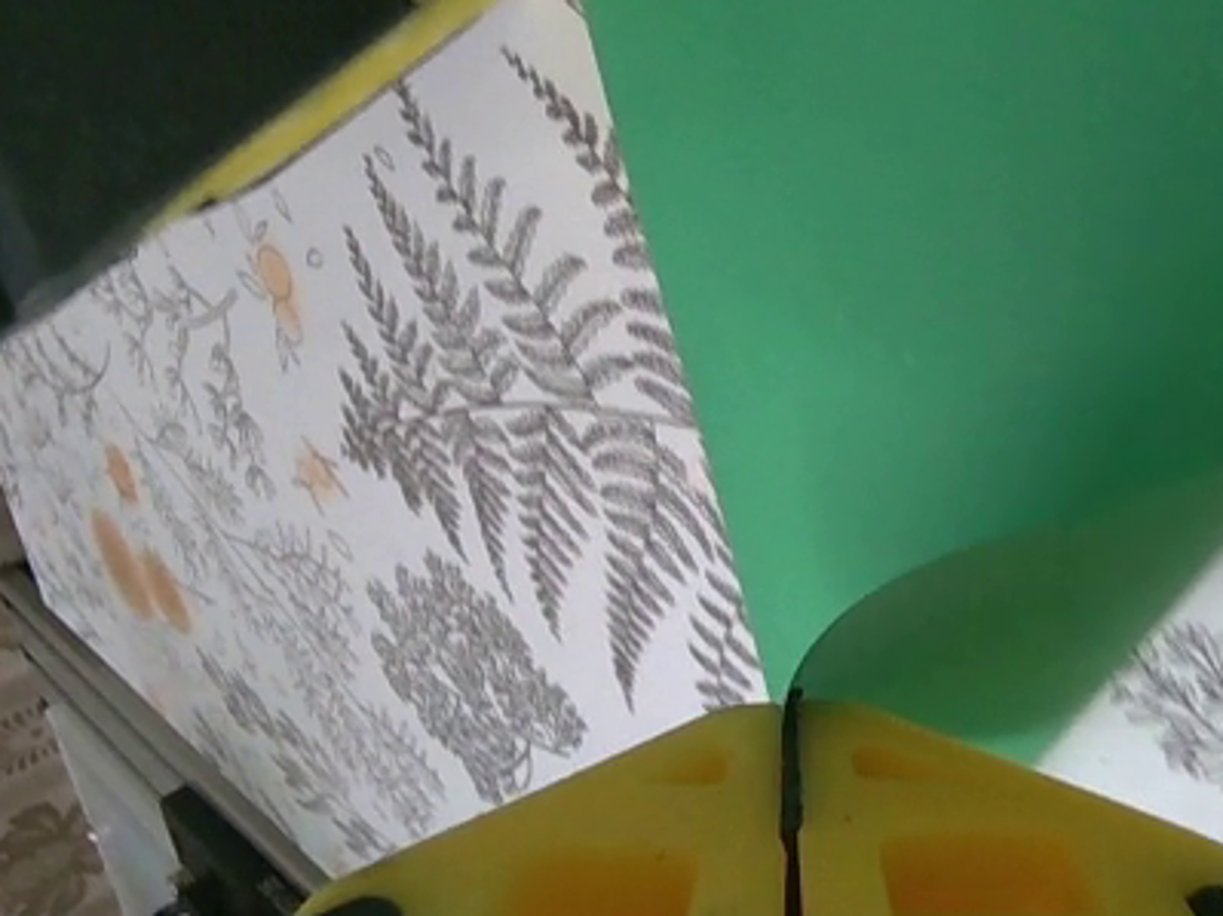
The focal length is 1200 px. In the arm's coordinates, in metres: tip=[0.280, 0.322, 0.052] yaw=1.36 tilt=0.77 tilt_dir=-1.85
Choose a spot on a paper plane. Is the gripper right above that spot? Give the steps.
Paper plane: at (1074, 26)
Going straight down, the gripper lands at: (1043, 555)
Offset right in the image ≈ -0.002 m
Offset up in the image ≈ 0.051 m
Image right, in the arm's axes = (cos(yaw), sin(yaw)) = (cos(1.36), sin(1.36)) = (0.209, 0.978)
Image up, in the arm's axes = (-sin(yaw), cos(yaw)) = (-0.978, 0.209)
Move = offset right × image right + offset up × image up = -0.002 × (0.209, 0.978) + 0.051 × (-0.978, 0.209) = (-0.050, 0.009) m
Goal = tip + move = (0.280, 0.322) + (-0.050, 0.009) = (0.230, 0.331) m
Distance to move = √((-0.050)² + 0.009²) = 0.051 m
Lined up (within 0.02 m)? 0.051 ≥ 0.02, so no
